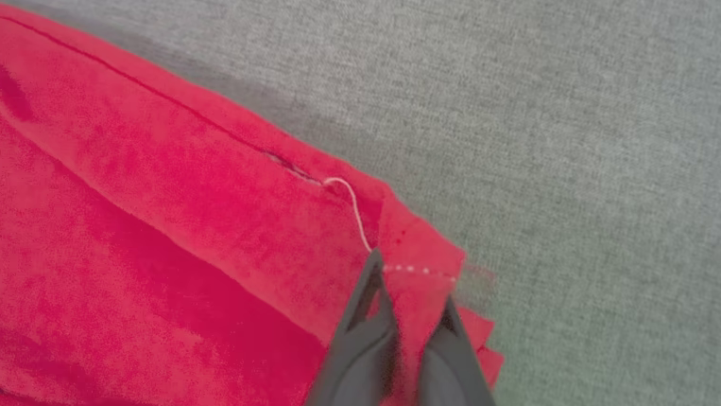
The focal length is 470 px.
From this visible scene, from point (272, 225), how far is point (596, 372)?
107 millimetres

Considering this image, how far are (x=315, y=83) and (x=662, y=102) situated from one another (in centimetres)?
11.5

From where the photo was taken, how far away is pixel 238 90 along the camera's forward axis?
0.535 ft

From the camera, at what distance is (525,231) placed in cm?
14.2

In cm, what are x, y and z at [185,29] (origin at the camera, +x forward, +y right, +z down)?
(17.1, -6.1, -6.1)

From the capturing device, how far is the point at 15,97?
16.2 centimetres

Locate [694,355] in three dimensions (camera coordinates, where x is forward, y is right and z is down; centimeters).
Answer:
(13.0, 10.0, 4.6)

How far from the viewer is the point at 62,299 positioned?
148 millimetres

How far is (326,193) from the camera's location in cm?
14.2

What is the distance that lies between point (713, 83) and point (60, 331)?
22.2 centimetres

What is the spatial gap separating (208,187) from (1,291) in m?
0.073

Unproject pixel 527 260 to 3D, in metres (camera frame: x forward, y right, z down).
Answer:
(0.141, 0.052, 0.018)

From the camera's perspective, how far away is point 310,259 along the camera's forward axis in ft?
0.454

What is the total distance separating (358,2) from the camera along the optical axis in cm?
16.5

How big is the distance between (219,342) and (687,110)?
0.540 ft

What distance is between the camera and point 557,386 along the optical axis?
0.134m

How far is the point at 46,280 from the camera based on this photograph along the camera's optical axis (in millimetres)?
150

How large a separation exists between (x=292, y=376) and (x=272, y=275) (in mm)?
29
